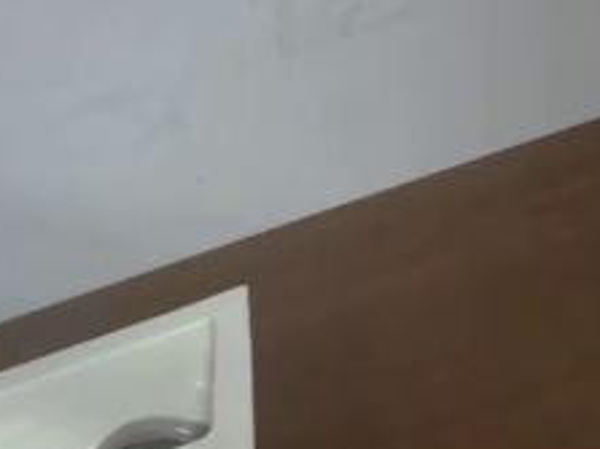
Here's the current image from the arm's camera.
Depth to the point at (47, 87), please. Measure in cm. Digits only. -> 60.1
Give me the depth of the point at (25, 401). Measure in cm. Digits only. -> 45.2
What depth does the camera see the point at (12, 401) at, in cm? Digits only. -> 45.3
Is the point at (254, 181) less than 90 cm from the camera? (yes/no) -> Yes.
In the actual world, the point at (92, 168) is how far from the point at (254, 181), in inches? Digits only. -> 4.4
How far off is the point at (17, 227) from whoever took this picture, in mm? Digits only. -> 637
